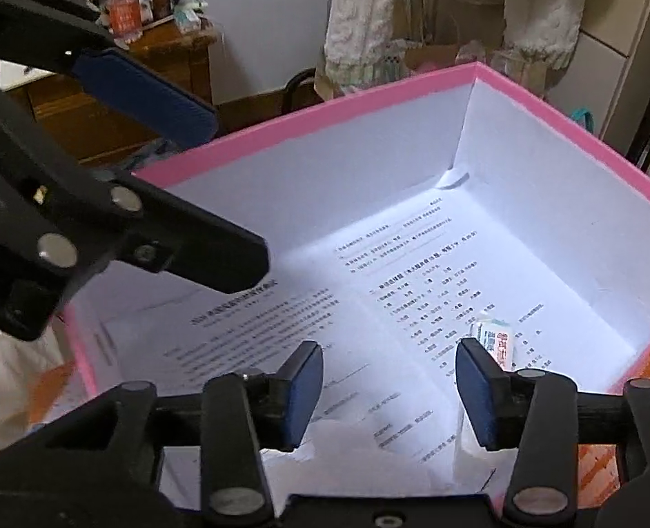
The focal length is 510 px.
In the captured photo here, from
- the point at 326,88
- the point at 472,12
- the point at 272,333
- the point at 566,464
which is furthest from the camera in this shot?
the point at 326,88

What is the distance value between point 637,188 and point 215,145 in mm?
232

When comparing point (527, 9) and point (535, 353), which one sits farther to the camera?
point (527, 9)

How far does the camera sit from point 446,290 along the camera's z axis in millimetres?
328

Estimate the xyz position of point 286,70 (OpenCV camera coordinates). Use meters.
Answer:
(-0.128, -0.594, 1.512)

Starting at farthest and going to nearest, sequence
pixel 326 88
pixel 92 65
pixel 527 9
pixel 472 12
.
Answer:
pixel 326 88 > pixel 472 12 > pixel 527 9 > pixel 92 65

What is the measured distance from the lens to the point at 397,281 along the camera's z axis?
0.332 metres

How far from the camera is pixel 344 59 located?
2.943 ft

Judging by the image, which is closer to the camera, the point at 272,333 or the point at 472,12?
the point at 272,333

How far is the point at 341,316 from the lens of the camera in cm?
31.5

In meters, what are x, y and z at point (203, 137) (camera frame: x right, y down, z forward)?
(-0.047, -0.047, 0.187)

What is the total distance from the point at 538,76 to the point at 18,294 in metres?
1.150

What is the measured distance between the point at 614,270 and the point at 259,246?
25.1 centimetres

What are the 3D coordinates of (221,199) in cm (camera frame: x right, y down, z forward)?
(-5.6, -3.4, 27.3)

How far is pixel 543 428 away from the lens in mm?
75

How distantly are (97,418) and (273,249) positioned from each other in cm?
24.9

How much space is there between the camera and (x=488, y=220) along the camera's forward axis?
36.7 centimetres

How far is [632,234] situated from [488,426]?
229mm

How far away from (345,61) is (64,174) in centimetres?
89.2

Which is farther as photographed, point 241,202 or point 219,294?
point 219,294

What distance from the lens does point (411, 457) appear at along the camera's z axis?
25.4cm

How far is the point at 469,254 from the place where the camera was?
0.348m

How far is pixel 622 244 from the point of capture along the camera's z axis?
27.5 cm
